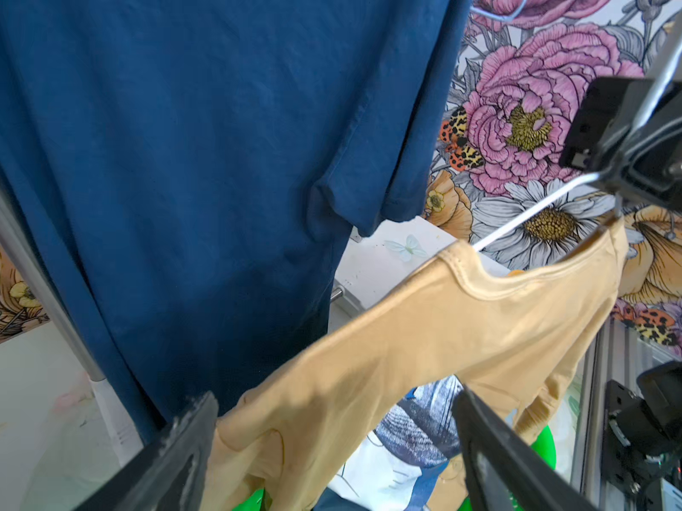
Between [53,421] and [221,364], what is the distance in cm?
21.8

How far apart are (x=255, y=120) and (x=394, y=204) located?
15.0 centimetres

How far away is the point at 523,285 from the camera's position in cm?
17.4

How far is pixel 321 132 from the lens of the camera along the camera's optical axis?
264 mm

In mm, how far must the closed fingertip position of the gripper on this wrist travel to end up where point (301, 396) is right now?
33

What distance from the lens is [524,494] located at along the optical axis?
6.8 centimetres

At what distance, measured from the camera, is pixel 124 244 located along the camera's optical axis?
252mm

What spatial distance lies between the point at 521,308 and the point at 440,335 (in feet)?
0.23

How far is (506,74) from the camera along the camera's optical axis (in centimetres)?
66.0

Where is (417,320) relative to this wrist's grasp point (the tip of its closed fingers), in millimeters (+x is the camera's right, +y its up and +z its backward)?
(37, 19, -41)

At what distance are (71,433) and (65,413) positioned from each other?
0.03 meters

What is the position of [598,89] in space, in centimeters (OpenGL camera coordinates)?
(18.6, 11.3, -20.5)

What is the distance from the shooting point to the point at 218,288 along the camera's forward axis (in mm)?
326

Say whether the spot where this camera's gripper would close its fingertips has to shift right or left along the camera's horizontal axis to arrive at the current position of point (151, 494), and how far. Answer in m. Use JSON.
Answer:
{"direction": "left", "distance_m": 0.038}

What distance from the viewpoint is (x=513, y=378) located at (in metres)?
0.26

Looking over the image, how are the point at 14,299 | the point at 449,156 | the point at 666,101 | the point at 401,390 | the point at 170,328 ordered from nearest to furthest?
the point at 401,390, the point at 666,101, the point at 170,328, the point at 14,299, the point at 449,156

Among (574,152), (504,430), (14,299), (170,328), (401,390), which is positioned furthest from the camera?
(14,299)

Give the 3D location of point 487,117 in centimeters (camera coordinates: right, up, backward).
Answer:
(37.0, 32.6, -71.6)

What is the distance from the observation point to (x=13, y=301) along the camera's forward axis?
41.3 centimetres

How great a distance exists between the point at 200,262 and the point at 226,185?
8.3cm

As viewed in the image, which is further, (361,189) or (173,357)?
(173,357)

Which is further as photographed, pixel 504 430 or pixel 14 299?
pixel 14 299

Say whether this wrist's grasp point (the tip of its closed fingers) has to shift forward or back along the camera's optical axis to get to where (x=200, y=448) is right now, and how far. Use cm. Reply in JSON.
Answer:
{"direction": "back", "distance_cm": 1.8}

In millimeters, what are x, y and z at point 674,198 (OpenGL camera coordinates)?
(217, 35, -187)

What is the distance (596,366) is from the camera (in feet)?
1.93

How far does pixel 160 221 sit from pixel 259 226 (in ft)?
0.30
